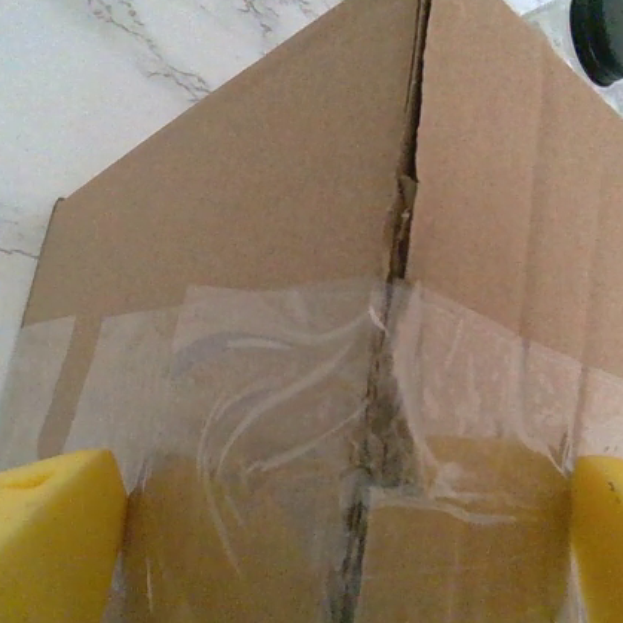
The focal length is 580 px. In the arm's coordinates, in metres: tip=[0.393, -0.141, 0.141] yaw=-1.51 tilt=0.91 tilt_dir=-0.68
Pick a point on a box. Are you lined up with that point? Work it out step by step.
Box: pixel (399, 278)
Going straight down, the gripper lands at: (341, 486)
Offset right in the picture ≈ -0.013 m (measured parallel to the ground, though from here the point appears right of the landing spot)
Offset up in the picture ≈ 0.031 m
Picture right, in the arm's axes = (cos(yaw), sin(yaw)) = (cos(-1.51), sin(-1.51)) = (0.061, -0.998)
Picture up, in the arm's axes = (-sin(yaw), cos(yaw)) = (0.998, 0.061)
Move = offset right · picture right + offset up · picture up = -0.013 · (0.061, -0.998) + 0.031 · (0.998, 0.061) = (0.030, 0.015) m
Goal = tip + move = (0.393, -0.141) + (0.030, 0.015) = (0.423, -0.126) m
Length of the move = √(0.030² + 0.015²) = 0.034 m
Lined up (within 0.02 m)? 0.034 ≥ 0.02, so no
